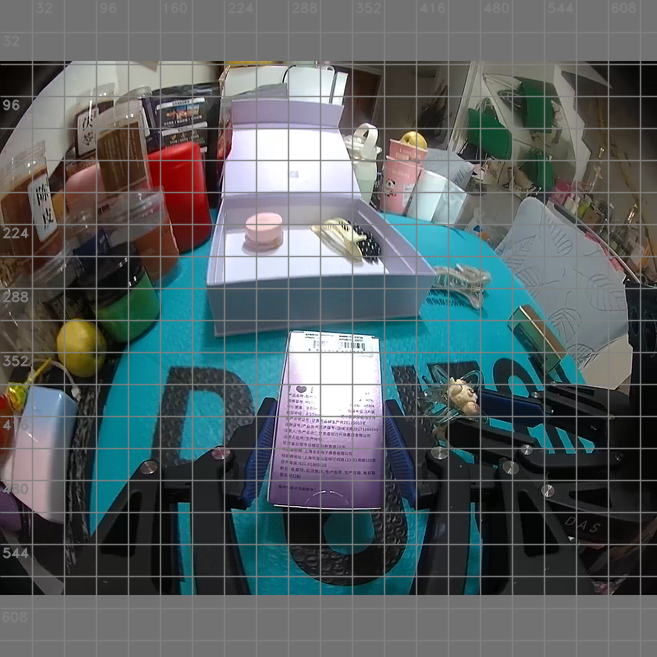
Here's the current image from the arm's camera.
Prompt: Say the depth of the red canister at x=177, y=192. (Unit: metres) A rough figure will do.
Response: 0.23

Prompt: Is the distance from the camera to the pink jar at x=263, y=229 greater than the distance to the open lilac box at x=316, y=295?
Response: yes

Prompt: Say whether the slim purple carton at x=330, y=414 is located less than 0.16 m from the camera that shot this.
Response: yes

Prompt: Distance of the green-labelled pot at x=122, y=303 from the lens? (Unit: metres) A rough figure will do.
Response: 0.17

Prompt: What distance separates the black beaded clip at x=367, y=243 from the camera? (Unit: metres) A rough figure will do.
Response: 0.33

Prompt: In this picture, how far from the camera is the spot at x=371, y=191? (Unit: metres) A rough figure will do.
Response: 0.47

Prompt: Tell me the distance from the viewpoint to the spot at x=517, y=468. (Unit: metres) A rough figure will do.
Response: 0.06

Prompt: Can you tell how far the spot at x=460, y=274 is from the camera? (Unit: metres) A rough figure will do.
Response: 0.30

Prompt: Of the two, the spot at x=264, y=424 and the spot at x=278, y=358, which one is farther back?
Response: spot at x=278, y=358

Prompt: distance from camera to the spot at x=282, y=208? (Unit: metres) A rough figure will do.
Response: 0.35

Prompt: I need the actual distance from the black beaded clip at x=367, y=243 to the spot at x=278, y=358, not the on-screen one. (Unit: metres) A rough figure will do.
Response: 0.21

